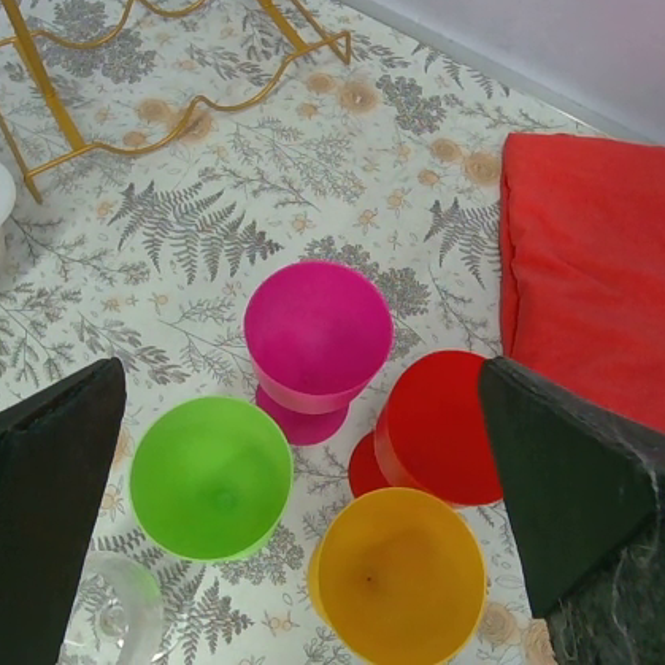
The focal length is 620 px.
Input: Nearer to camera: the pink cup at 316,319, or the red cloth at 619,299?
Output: The pink cup.
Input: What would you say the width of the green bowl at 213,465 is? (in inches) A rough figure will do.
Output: 3 in.
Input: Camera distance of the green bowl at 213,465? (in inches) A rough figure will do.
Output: 15 in.
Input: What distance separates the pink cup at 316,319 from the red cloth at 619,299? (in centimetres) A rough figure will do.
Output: 28 cm.
